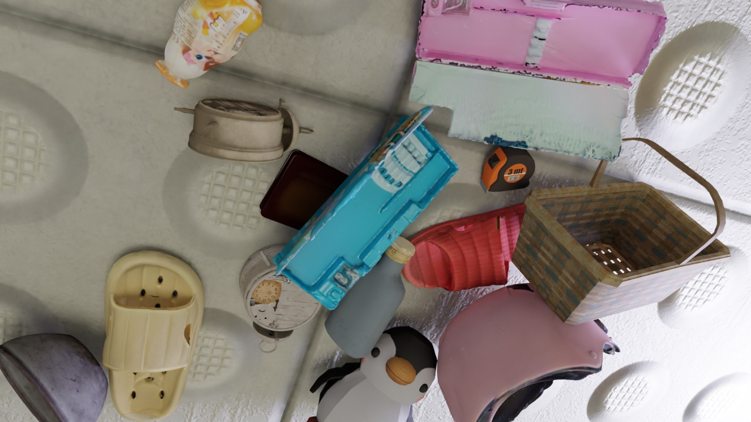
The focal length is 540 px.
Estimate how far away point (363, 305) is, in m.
0.66
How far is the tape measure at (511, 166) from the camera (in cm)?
66.2
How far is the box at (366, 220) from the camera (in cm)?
58.6
